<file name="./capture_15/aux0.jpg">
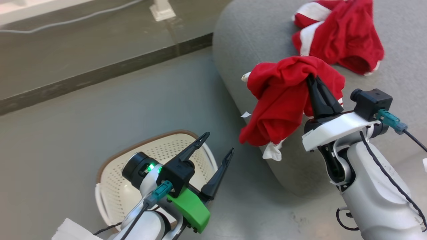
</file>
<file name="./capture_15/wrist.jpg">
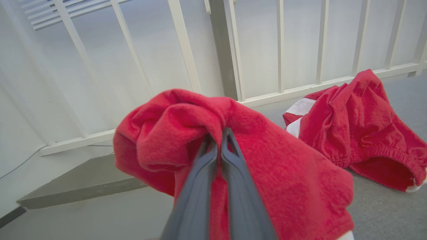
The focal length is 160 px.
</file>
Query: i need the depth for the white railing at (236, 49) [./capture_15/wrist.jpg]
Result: About 0.654 meters.
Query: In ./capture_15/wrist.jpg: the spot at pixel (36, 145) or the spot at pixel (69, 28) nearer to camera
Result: The spot at pixel (69, 28).
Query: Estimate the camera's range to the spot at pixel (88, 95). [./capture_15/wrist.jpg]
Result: About 0.886 meters.
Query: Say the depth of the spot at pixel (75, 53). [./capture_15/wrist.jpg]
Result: About 0.785 meters.
